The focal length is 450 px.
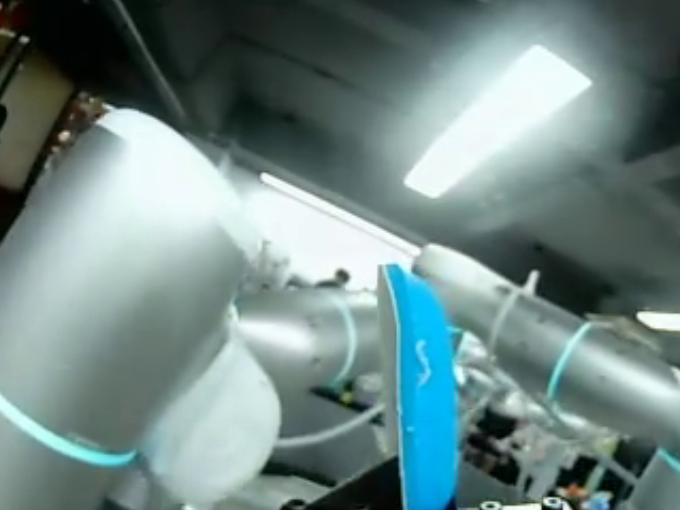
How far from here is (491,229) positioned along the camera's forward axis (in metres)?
4.37

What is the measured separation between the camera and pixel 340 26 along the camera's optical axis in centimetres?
298.9

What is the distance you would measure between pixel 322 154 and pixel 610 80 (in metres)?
3.20

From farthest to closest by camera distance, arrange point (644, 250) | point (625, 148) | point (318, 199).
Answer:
point (318, 199), point (644, 250), point (625, 148)

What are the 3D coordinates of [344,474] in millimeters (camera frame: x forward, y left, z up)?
(1448, 7, -761)

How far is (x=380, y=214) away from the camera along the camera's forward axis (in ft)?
15.47

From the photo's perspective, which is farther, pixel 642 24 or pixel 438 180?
pixel 438 180

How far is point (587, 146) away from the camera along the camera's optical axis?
272.8 cm

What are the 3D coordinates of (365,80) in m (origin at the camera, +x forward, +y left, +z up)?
(3.432, -0.160, 1.402)

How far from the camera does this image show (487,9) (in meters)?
2.24

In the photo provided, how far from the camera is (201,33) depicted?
3.82 metres

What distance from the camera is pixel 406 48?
2.87 m

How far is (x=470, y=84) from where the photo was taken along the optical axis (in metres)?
2.87

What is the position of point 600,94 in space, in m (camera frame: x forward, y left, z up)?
(2.286, -1.513, 1.022)

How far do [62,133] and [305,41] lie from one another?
8.196ft

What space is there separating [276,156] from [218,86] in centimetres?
104.3

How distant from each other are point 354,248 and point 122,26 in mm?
3315

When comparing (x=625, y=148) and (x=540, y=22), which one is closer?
(x=540, y=22)

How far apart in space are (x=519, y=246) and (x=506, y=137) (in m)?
2.80

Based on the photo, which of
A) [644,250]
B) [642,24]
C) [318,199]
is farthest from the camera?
[318,199]

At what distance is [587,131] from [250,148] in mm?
3420

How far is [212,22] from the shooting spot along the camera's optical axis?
3629 millimetres

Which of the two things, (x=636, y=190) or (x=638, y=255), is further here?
(x=638, y=255)
